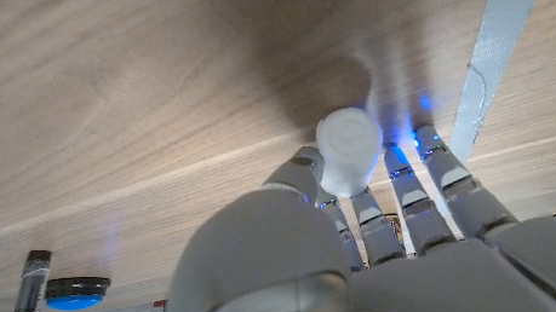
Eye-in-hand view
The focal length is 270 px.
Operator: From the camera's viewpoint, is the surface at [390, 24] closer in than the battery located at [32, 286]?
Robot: yes
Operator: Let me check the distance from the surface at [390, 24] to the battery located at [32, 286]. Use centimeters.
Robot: approximately 39.5 centimeters
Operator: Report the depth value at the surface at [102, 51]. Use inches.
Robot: approximately 4.6 inches
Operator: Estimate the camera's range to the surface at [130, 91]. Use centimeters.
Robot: approximately 13.5 centimeters
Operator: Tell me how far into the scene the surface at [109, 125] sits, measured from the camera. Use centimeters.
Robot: approximately 15.4 centimeters
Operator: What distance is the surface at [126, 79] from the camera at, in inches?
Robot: approximately 5.1 inches
